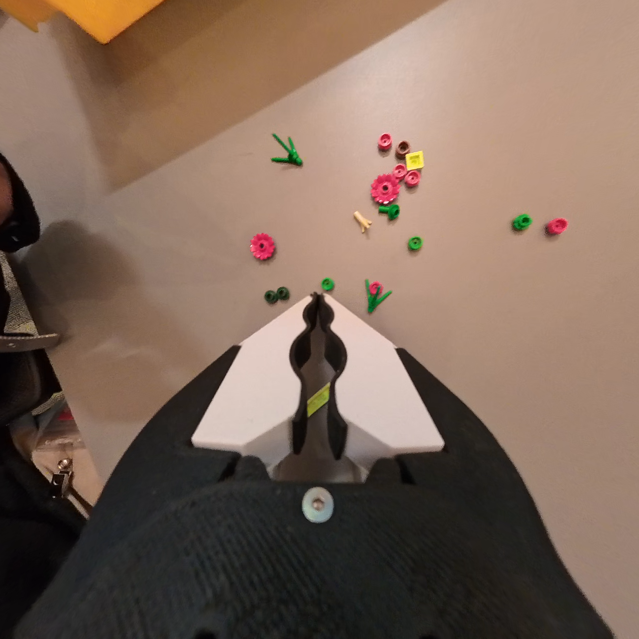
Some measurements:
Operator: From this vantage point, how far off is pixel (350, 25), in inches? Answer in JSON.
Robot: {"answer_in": 5.5}
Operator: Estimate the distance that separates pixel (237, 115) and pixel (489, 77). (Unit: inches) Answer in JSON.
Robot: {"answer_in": 5.3}
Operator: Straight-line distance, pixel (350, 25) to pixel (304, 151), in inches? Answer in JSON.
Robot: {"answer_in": 2.6}
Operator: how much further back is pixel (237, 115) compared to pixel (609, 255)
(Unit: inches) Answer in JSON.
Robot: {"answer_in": 1.1}
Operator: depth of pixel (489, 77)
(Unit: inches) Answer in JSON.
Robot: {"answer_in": 5.2}
